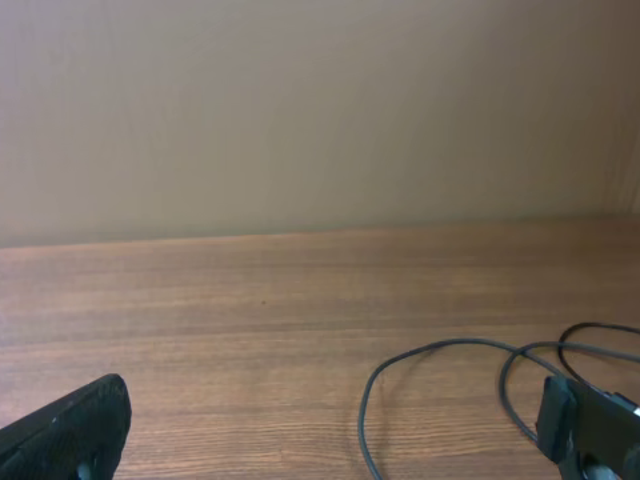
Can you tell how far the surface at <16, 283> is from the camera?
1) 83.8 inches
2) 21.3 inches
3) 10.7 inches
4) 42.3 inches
2
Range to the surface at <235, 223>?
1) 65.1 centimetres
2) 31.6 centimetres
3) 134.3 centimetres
1
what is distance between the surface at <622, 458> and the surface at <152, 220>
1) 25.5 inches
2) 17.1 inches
1
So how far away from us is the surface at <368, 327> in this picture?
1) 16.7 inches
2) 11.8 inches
1
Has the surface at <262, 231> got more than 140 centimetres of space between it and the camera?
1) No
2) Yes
1
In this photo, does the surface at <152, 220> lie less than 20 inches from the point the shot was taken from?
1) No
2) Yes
1
